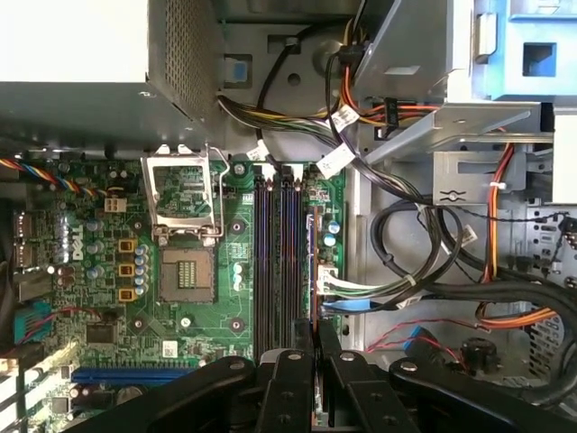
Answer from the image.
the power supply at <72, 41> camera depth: 124 mm.
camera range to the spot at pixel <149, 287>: 271 mm.
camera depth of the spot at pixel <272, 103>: 277 mm.
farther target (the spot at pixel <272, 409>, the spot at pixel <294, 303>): The spot at pixel <294, 303>.
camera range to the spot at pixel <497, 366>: 252 mm.
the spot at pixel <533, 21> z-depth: 113 mm.
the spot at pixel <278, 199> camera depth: 265 mm.
